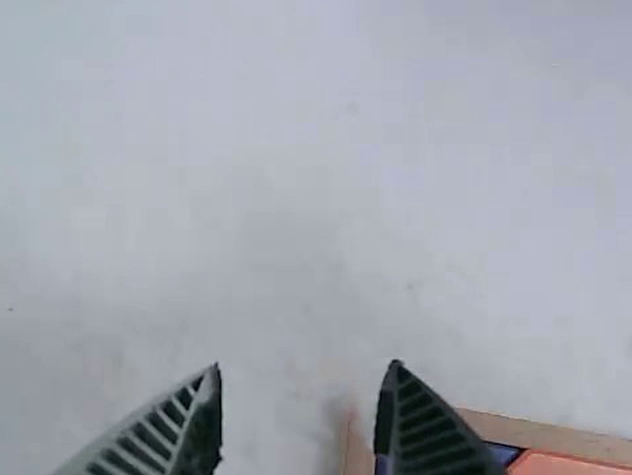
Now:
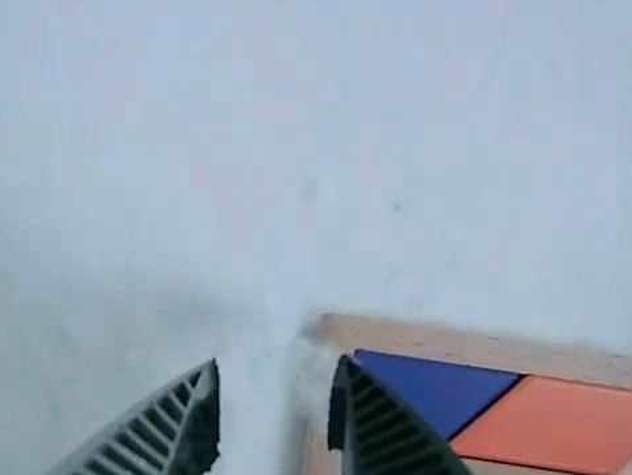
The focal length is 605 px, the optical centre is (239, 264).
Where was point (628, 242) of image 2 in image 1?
[602, 340]
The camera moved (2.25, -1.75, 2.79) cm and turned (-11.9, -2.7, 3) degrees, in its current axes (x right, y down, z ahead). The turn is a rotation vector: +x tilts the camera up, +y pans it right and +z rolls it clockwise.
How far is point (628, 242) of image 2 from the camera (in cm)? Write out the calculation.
Same point in image 1: (602, 340)
Lens distortion: small
Corrected for the turn = (602, 340) rotated by (11.9, 2.7, -3) degrees = (642, 194)
Parallax in y = 194 − 242 = -48 px
Pixels from centre = 194 − 264 = -70 px
Depth = (focal length × move down − pixels from centre × move ahead) / parallax = (605 × (-1.75) − (-70) × 2.79) / (-48) = (-1058.75 − (-195.3)) / (-48) = -863.45 / (-48) = 18.0 cm
